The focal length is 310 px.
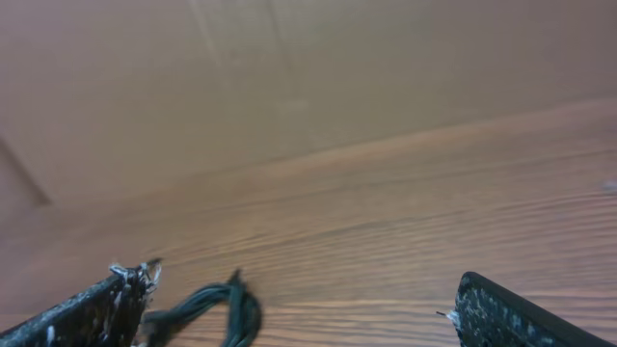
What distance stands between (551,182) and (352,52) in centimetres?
35.5

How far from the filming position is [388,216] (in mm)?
400

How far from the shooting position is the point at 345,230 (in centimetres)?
40.1

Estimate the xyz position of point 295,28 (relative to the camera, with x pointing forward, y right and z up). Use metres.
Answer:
(0.547, -0.018, 0.252)

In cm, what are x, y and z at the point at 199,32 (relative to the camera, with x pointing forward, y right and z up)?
(58.3, -20.0, 26.2)

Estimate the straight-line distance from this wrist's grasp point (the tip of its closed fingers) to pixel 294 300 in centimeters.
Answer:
25.4

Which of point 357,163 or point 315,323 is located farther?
point 357,163

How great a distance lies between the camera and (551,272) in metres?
0.266

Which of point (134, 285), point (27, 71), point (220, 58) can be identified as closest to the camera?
point (134, 285)

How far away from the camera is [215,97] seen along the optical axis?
25.18 inches

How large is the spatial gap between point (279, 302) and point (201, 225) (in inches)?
9.86

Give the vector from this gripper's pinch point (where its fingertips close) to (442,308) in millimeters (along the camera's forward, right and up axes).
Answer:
(174, 118, -84)

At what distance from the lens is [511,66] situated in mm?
509

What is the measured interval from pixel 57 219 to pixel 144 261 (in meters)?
0.483

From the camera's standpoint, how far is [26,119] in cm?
77.0

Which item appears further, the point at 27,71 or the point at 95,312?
the point at 27,71

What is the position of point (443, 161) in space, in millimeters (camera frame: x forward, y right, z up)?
(473, 210, 16)

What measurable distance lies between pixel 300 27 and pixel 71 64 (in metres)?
0.511

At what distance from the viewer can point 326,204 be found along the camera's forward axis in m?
0.466

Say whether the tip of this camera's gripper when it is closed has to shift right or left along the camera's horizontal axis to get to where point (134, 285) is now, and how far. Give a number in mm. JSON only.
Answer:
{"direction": "left", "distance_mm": 49}

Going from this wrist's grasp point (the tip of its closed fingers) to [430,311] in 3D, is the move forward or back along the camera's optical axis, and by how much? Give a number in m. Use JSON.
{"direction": "forward", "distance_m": 0.175}

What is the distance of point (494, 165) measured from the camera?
0.426m

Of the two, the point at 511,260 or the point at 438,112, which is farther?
the point at 438,112

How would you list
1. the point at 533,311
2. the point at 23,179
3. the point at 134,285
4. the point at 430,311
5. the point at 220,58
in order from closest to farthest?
the point at 533,311, the point at 134,285, the point at 430,311, the point at 220,58, the point at 23,179

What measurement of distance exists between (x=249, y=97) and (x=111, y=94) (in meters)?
0.323

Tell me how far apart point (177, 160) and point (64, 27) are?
345 mm

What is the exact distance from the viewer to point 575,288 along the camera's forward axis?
0.815ft
